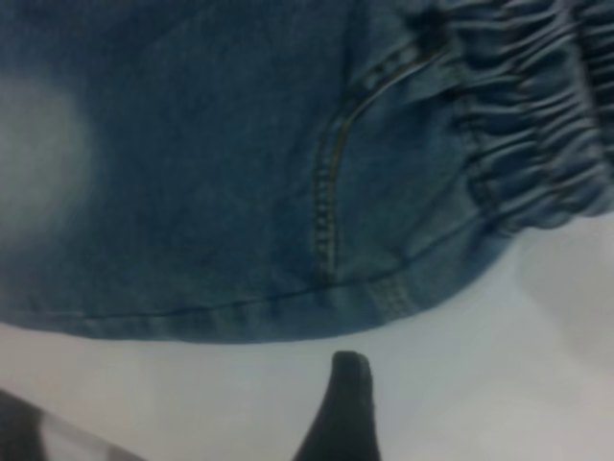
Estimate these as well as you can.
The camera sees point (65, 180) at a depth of 14 inches.
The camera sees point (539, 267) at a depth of 9 inches.
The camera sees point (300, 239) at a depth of 11 inches.
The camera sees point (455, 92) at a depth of 9 inches.
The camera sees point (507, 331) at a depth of 9 inches.
